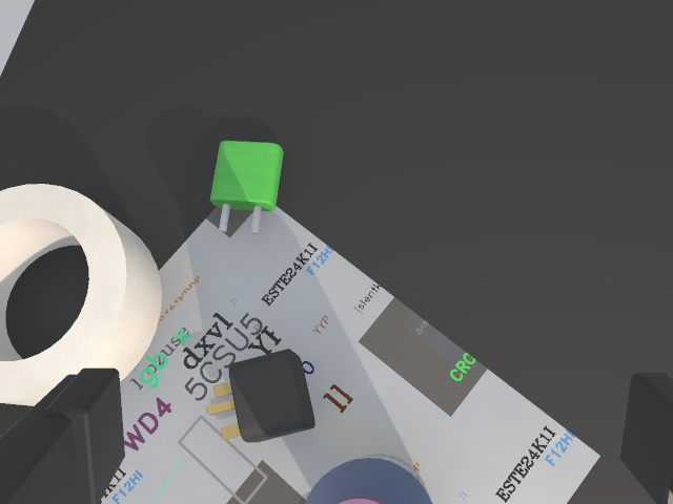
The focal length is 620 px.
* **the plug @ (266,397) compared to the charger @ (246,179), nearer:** the plug
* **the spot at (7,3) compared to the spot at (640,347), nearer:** the spot at (640,347)
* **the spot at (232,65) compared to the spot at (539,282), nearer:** the spot at (539,282)
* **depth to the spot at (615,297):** 13 inches
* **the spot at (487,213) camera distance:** 14 inches
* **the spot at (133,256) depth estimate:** 13 inches
